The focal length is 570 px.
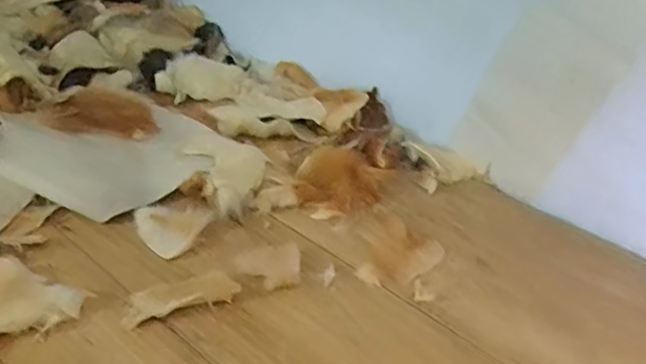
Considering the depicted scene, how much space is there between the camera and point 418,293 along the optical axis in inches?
26.61

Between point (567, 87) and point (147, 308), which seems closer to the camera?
point (147, 308)

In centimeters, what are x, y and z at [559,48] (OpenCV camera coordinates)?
(33.9, -19.1, 81.5)

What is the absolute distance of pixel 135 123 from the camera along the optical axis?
2.857 feet

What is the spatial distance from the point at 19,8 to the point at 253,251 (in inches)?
32.52

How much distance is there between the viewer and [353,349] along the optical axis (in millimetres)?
601

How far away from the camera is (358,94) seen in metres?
0.98

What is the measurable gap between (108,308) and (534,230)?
59.3 cm

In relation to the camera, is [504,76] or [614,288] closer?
[614,288]

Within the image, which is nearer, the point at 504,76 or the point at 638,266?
the point at 638,266

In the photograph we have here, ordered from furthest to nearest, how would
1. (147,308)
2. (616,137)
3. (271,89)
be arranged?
(271,89), (616,137), (147,308)

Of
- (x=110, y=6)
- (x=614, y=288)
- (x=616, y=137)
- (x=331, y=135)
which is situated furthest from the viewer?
(x=110, y=6)

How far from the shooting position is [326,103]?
3.134 feet

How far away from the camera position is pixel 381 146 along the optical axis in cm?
89.6

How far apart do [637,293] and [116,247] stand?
2.173ft

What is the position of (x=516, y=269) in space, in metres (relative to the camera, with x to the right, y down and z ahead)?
(0.253, 0.115, 0.744)

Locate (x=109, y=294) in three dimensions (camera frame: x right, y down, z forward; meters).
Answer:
(-0.236, 0.124, 0.628)

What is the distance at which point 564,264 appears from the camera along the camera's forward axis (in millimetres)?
775

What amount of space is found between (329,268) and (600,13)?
0.50 meters

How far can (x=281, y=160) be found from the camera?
0.86m

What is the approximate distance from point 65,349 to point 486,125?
66.8cm

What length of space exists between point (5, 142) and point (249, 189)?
32.7 cm

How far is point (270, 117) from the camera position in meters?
0.92
